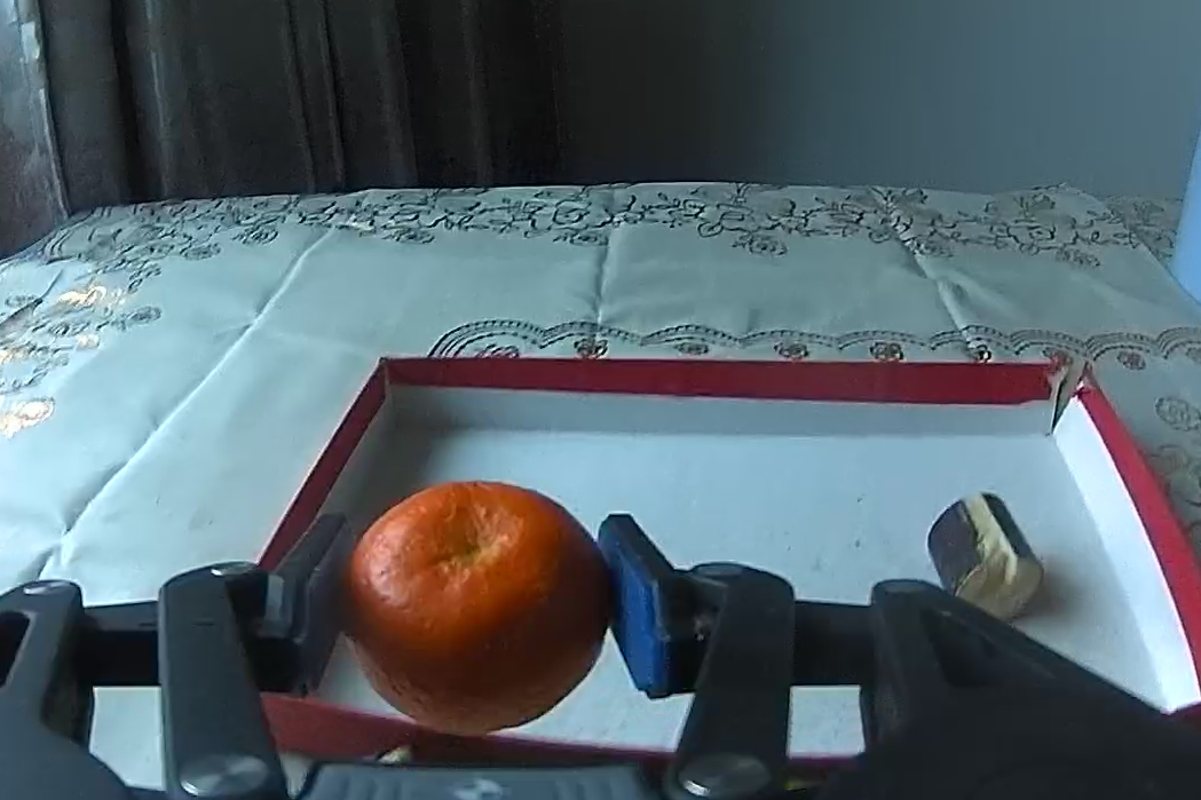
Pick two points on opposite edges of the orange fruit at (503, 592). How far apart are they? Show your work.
True span: about 4.0 cm
Opposite edges: (358, 654), (599, 553)
Span in pixels = sqrt((599 - 358)^2 + (654 - 553)^2) = 261 px
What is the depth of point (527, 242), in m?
0.566
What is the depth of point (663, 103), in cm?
126.9
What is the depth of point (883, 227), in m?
0.564
